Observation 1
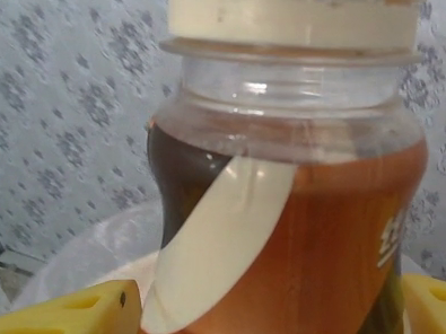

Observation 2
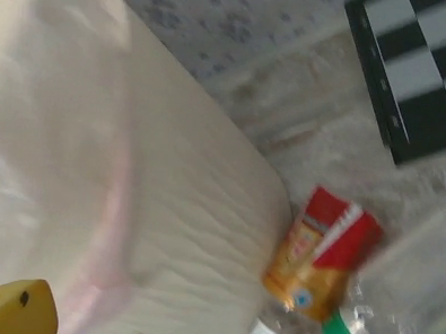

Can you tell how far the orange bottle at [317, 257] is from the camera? 324 mm.
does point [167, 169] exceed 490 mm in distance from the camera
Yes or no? No.
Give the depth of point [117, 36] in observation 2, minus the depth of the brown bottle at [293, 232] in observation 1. 156 mm.
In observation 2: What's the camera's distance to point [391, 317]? 291 mm.
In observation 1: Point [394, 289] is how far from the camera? 70 mm.
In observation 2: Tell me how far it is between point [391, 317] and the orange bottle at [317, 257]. 63 mm.
